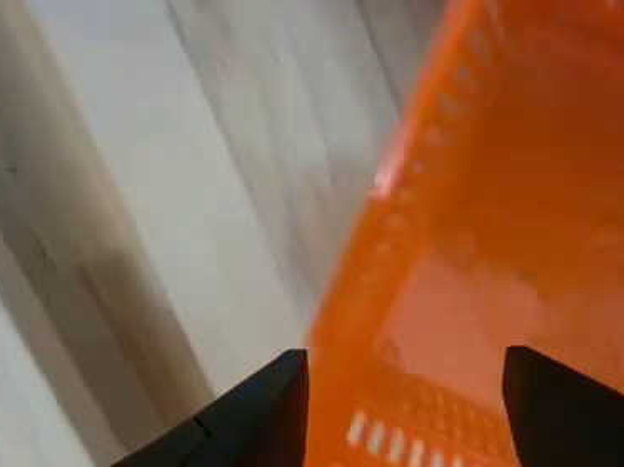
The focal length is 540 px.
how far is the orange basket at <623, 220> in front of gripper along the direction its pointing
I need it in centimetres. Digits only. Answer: 5.1
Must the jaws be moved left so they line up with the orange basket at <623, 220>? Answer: No.
